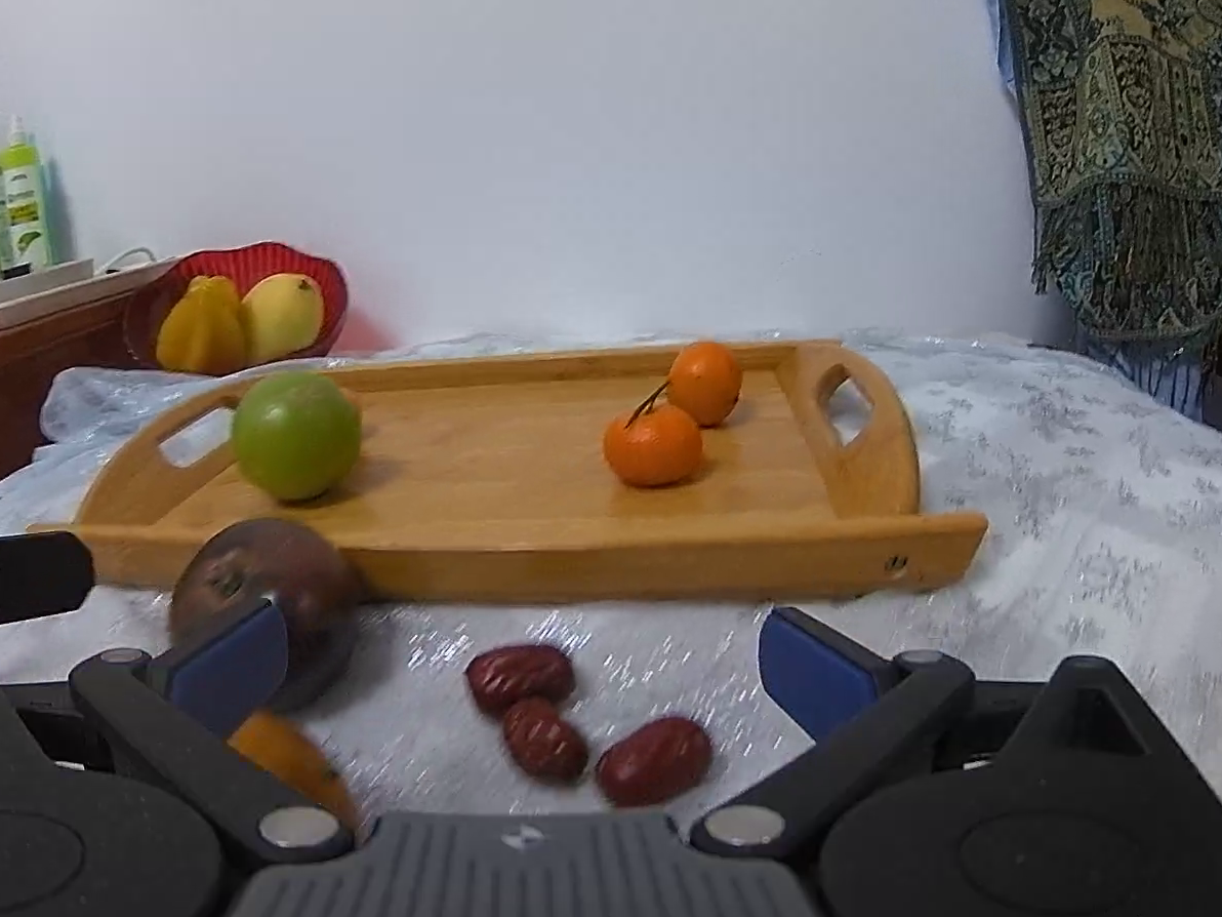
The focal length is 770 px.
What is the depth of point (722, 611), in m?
0.234
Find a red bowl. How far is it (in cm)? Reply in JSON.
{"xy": [246, 314], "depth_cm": 61.9}
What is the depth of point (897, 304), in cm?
71.5
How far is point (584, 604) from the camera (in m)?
0.246
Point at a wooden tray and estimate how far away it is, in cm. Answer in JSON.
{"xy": [493, 564], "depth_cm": 24.6}
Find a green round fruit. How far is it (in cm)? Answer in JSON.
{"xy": [295, 433], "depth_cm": 31.6}
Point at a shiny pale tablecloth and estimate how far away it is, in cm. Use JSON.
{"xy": [1097, 537], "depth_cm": 23.8}
